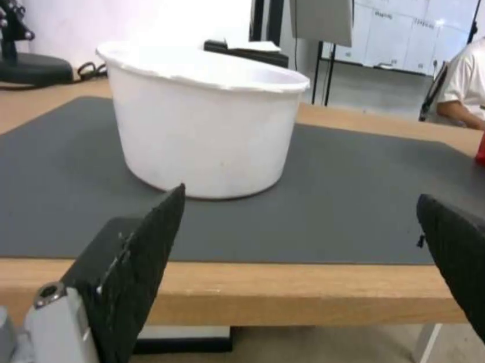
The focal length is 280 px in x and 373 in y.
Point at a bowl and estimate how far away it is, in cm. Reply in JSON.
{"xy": [203, 118], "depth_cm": 24.9}
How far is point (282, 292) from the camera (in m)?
0.23
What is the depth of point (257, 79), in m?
0.41
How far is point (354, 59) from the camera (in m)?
2.73
